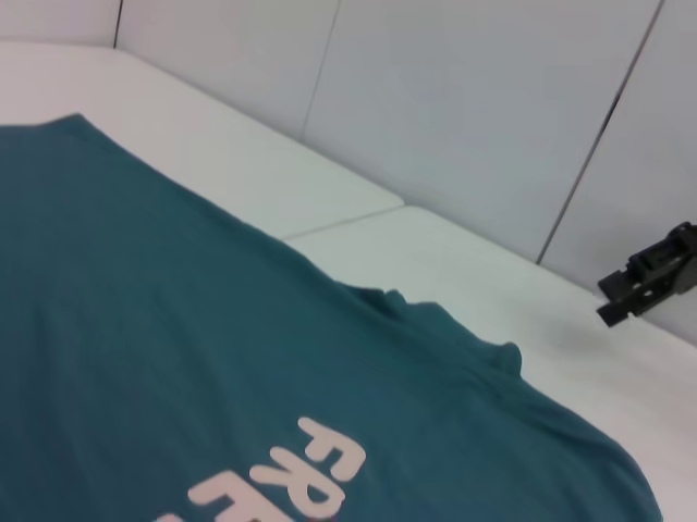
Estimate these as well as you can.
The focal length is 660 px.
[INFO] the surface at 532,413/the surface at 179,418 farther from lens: The surface at 532,413.
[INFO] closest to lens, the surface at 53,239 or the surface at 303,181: The surface at 53,239.
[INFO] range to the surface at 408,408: 17.7 inches.
